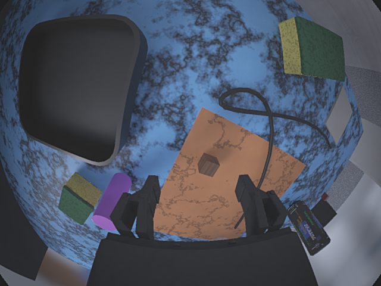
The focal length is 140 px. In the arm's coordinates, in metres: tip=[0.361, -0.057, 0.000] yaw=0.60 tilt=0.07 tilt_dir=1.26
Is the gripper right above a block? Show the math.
Block: pixel (208, 165)
Spot straight below the gripper: (193, 157)
Gap right in the picture ≈ 0.014 m
Gap up in the picture ≈ 0.000 m
Picture right, in the arm's axes = (cos(yaw), sin(yaw)) = (cos(0.60), sin(0.60)) = (0.825, 0.565)
Picture up, in the arm's axes = (-sin(yaw), cos(yaw)) = (-0.565, 0.825)
Move = gap right × picture right + gap up × picture up = 0.014 × (0.825, 0.565) + 0.000 × (-0.565, 0.825) = (0.012, 0.008) m
New position = tip + move = (0.361, -0.057) + (0.012, 0.008) = (0.373, -0.049) m
Length of the move = √(0.012² + 0.008²) = 0.014 m
Lined up (within 0.02 m)? 0.014 < 0.02, so yes
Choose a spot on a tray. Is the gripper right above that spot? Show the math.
Tray: pixel (81, 84)
Spot straight below the gripper: (193, 157)
Gap right in the picture ≈ -0.132 m
Gap up in the picture ≈ 0.100 m
Picture right, in the arm's axes = (cos(yaw), sin(yaw)) = (cos(0.60), sin(0.60)) = (0.825, 0.565)
Picture up, in the arm's axes = (-sin(yaw), cos(yaw)) = (-0.565, 0.825)
Move = gap right × picture right + gap up × picture up = -0.132 × (0.825, 0.565) + 0.100 × (-0.565, 0.825) = (-0.165, 0.008) m
New position = tip + move = (0.361, -0.057) + (-0.165, 0.008) = (0.196, -0.049) m
Length of the move = √((-0.165)² + 0.008²) = 0.165 m
Lined up (within 0.02 m)? 0.165 ≥ 0.02, so no
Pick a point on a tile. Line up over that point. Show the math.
Tile: pixel (339, 116)
Spot straight below the gripper: (193, 157)
Gap right in the picture ≈ 0.272 m
Gap up in the picture ≈ 0.071 m
Picture right, in the arm's axes = (cos(yaw), sin(yaw)) = (cos(0.60), sin(0.60)) = (0.825, 0.565)
Picture up, in the arm's axes = (-sin(yaw), cos(yaw)) = (-0.565, 0.825)
Move = gap right × picture right + gap up × picture up = 0.272 × (0.825, 0.565) + 0.071 × (-0.565, 0.825) = (0.184, 0.212) m
New position = tip + move = (0.361, -0.057) + (0.184, 0.212) = (0.545, 0.155) m
Length of the move = √(0.184² + 0.212²) = 0.281 m
Lined up before the move (within 0.02 m)? 0.281 ≥ 0.02, so no
